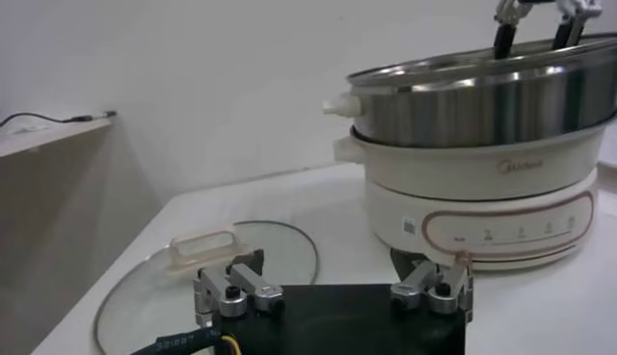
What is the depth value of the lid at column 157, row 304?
388 mm
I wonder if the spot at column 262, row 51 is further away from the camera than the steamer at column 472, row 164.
yes
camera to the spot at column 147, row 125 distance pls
739 mm
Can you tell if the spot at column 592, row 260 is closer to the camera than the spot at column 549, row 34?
yes
